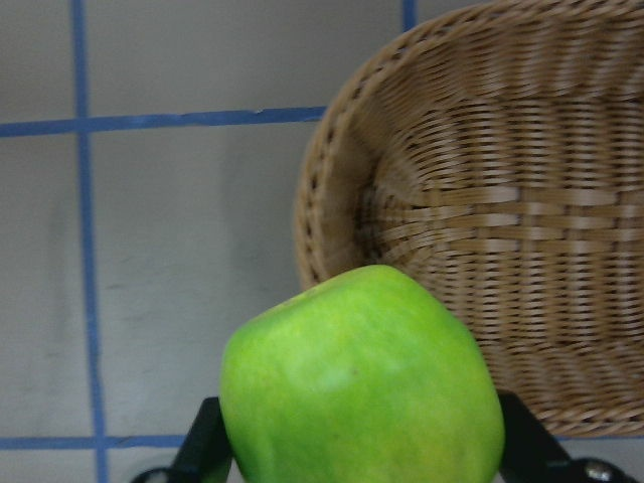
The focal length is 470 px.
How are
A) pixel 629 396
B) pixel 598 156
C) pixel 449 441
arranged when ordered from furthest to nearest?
pixel 598 156 > pixel 629 396 > pixel 449 441

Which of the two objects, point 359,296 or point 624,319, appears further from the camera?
point 624,319

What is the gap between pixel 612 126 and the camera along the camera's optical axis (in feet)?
1.046

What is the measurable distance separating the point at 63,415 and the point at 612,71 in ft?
1.503

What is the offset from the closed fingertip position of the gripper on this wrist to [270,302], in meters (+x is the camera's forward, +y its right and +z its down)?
(0.183, -0.051, -0.013)

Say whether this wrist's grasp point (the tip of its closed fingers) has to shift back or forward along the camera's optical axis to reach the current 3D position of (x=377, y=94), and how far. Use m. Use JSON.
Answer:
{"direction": "forward", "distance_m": 0.110}

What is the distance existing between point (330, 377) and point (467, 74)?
0.238 m

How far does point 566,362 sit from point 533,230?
3.57 inches

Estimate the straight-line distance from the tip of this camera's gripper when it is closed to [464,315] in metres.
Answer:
0.190

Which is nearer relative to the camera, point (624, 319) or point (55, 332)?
point (624, 319)

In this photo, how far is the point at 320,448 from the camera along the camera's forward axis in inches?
5.03

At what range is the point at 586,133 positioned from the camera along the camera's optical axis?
319mm

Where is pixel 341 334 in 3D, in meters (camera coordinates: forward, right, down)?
(0.140, 0.005, 0.028)

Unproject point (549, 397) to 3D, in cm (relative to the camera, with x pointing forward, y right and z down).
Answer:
(28.3, 13.7, 9.5)

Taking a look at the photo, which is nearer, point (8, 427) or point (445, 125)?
point (445, 125)

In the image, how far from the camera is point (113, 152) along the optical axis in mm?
338

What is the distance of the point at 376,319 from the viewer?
0.468ft

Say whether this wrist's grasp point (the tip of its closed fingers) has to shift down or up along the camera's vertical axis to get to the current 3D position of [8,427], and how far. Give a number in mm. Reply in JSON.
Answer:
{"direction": "down", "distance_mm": 86}

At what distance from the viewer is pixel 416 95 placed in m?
0.299

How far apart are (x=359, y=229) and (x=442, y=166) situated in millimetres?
72

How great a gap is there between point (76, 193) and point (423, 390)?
12.06 inches

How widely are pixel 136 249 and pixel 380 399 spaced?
0.266 meters

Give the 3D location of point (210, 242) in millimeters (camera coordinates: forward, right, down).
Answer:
(341, -83, 0)

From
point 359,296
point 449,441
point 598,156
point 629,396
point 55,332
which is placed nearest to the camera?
point 449,441

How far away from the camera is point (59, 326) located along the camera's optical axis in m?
0.351

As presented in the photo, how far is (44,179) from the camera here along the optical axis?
34.2 cm

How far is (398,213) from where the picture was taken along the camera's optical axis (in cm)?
32.7
